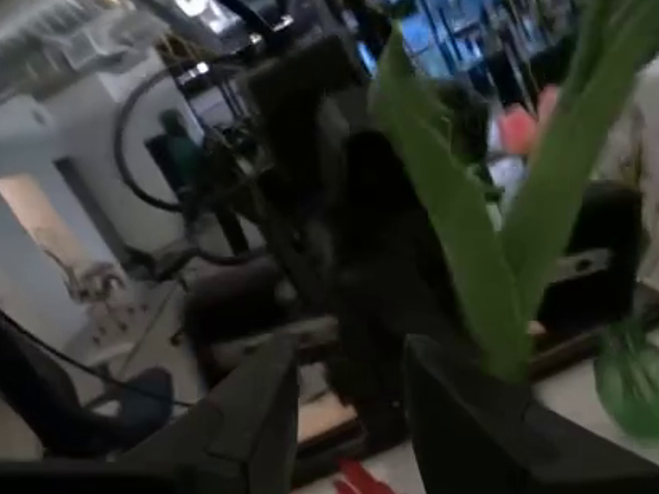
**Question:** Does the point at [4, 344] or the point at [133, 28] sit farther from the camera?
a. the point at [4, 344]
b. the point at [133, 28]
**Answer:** b

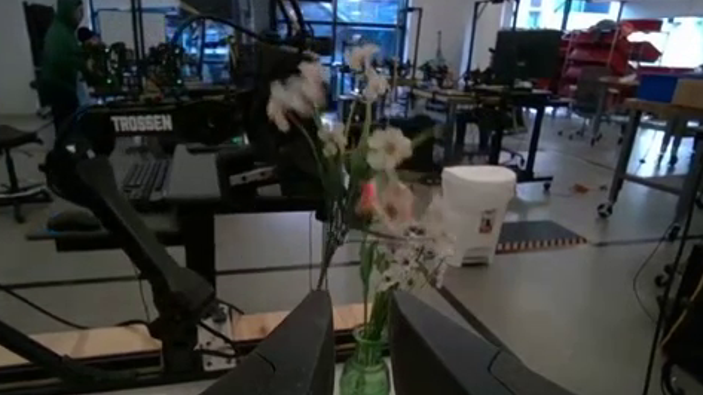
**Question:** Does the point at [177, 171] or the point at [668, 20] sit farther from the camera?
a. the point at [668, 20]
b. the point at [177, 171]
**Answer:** a

